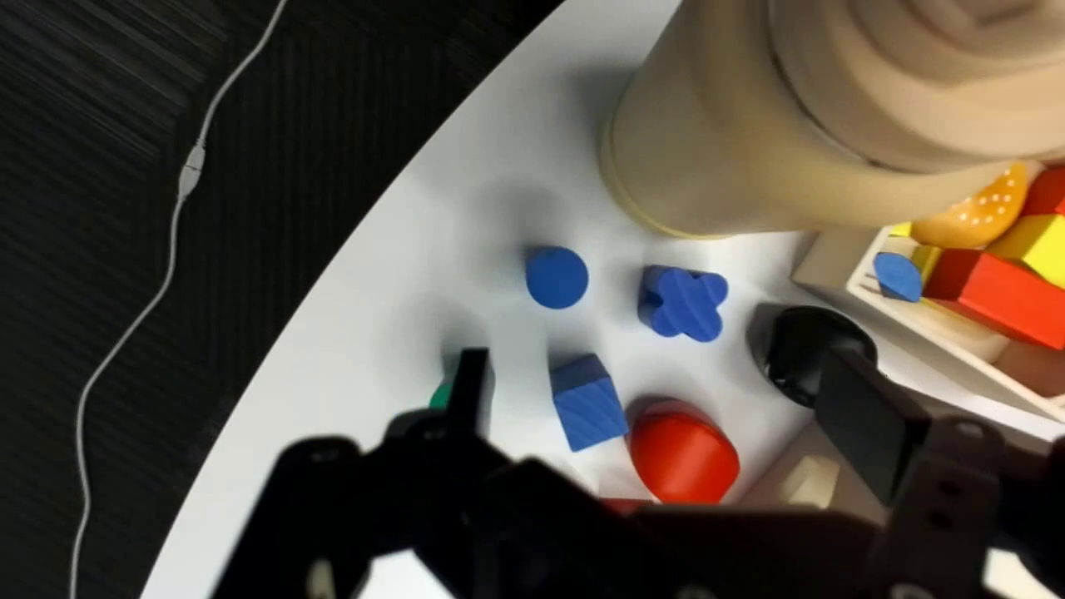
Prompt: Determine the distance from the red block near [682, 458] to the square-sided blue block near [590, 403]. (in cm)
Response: 6.0

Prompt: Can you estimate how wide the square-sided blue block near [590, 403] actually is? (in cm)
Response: 2.9

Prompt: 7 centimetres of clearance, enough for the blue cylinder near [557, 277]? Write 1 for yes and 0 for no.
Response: 1

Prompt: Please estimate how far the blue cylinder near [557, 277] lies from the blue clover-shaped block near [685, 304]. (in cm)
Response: 7.1

